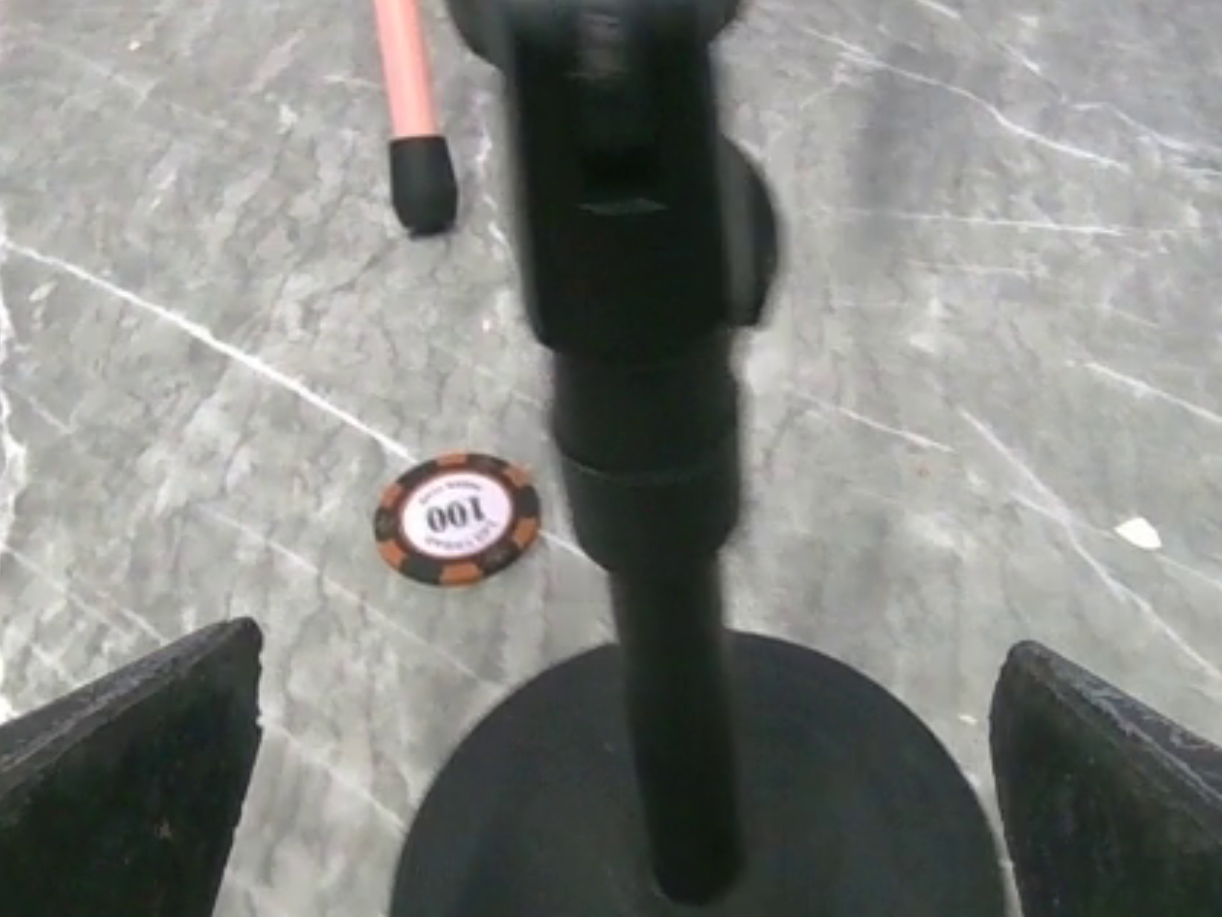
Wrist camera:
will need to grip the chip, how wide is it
Somewhere near 4.0 cm.
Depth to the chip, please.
Roughly 30.7 cm from the viewpoint.
